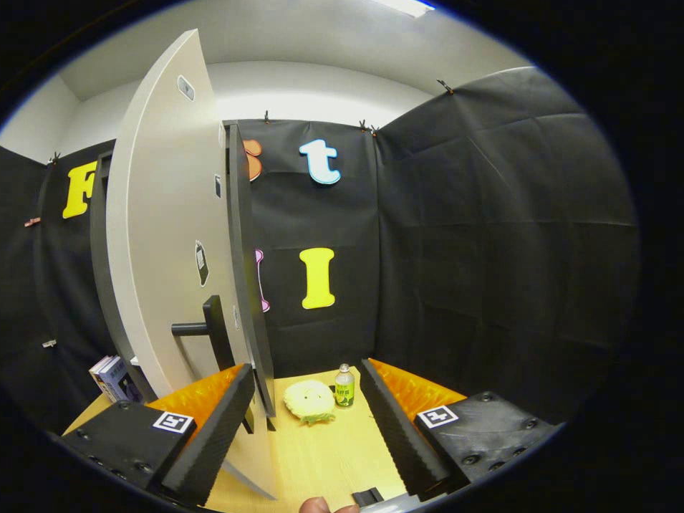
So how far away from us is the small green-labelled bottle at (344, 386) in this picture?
59.8 cm.

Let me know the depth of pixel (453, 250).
81.1 cm.

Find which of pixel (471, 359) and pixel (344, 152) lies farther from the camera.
Pixel (344, 152).

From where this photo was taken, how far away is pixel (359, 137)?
108.7 cm.

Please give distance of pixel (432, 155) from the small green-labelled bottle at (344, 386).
99.8 cm.

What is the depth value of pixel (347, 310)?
107.6 cm.

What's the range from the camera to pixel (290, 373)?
97.0 cm.

